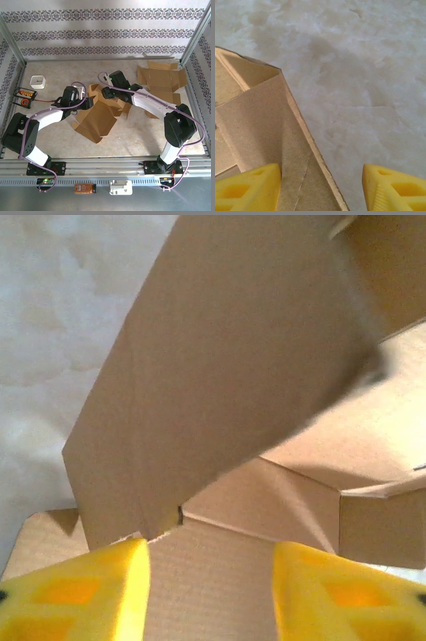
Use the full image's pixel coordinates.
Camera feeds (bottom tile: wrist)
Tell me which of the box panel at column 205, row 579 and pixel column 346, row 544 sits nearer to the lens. box panel at column 205, row 579
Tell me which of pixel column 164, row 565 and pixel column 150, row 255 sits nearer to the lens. pixel column 164, row 565
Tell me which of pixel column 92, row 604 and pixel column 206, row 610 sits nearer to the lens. pixel column 92, row 604
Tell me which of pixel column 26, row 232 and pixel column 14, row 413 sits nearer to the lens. pixel column 14, row 413
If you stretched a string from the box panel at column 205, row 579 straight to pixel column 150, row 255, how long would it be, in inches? 7.8
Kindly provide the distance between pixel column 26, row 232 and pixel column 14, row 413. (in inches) 4.0
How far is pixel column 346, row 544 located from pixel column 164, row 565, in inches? 5.3
